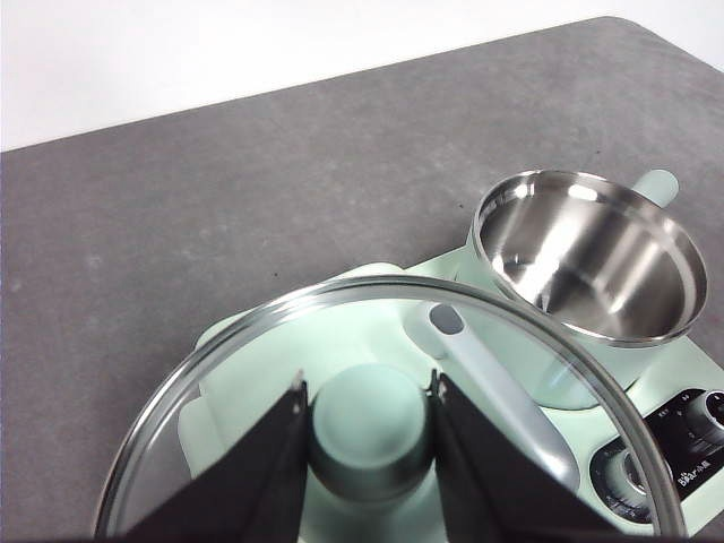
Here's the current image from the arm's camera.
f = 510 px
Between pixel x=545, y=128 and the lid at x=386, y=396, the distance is 65.3 cm.
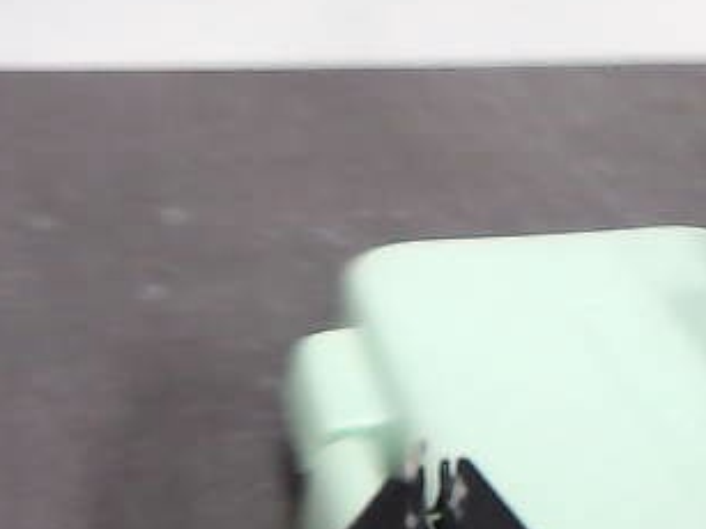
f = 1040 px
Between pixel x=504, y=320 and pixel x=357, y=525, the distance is 24.1 cm.
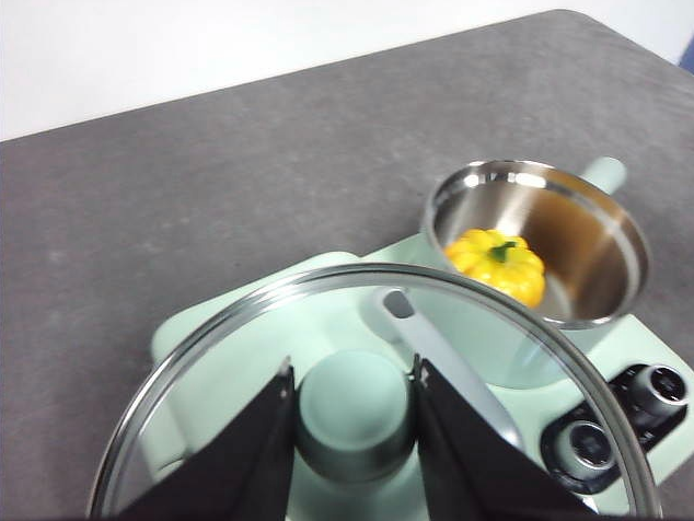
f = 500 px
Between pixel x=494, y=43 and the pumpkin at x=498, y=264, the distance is 60.0 cm.
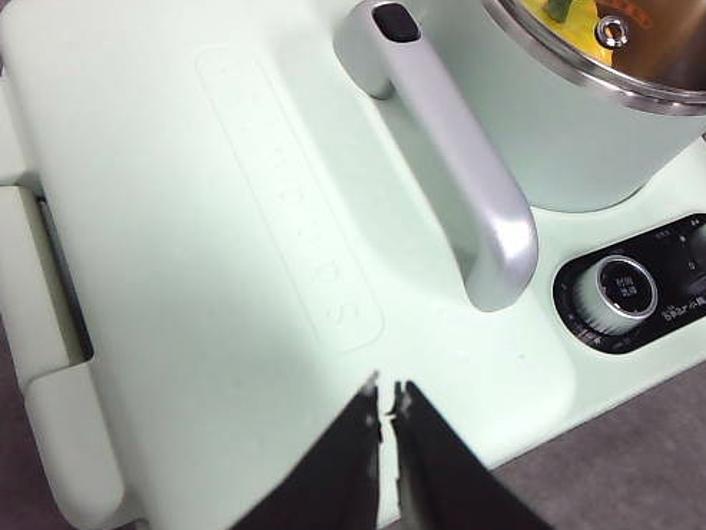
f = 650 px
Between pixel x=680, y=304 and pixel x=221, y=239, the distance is 22.6 cm.
